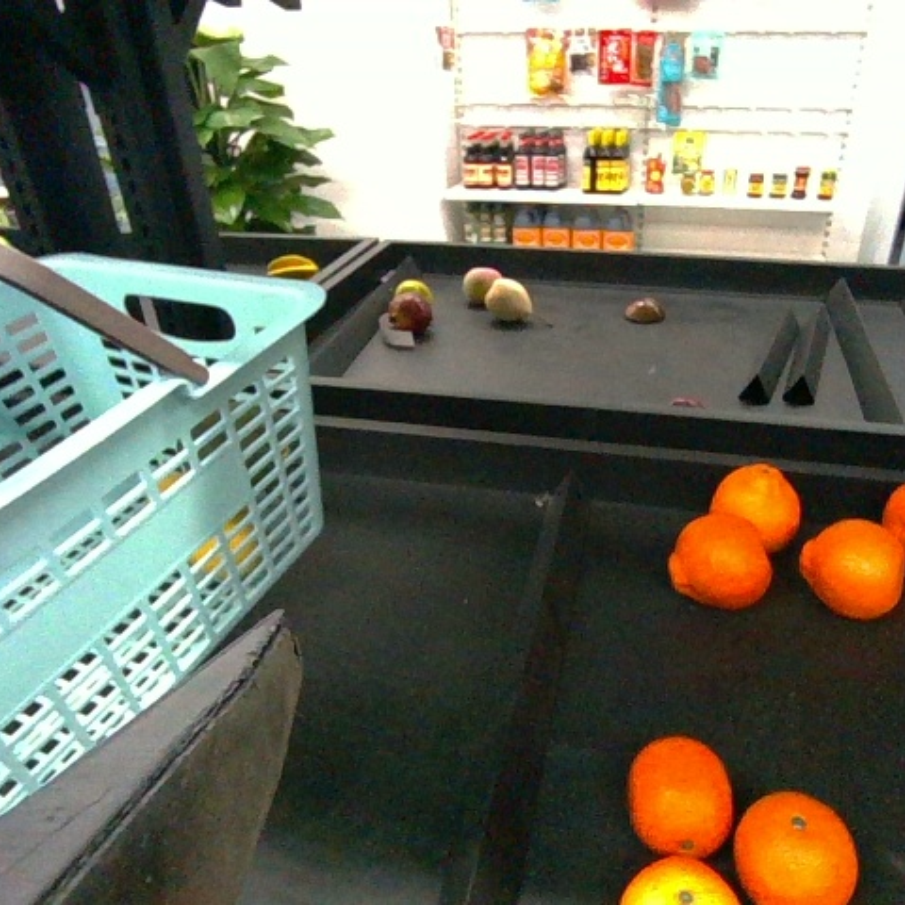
Approach-axis distance from fingertips to the basket at <138, 500>, please. Reply in plain English.
0.257 m or so.
The gripper must shift which way to line up with the basket at <138, 500>, left or right? Reply in plain English.
Left for the basket at <138, 500>.
